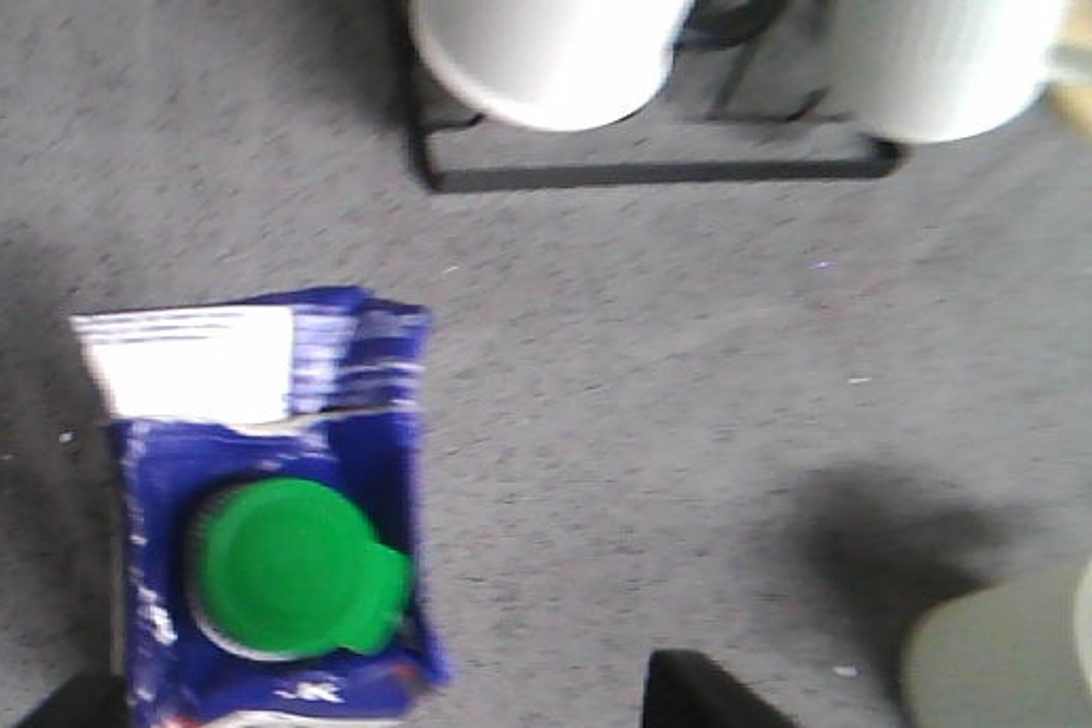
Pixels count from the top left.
**Question:** Hey, how wide's the green cap?
**Answer:** Just about 1.5 inches.

**Question:** So which is further, the green cap or the cup at column 544, row 64?
**Answer:** The cup, it's more distant.

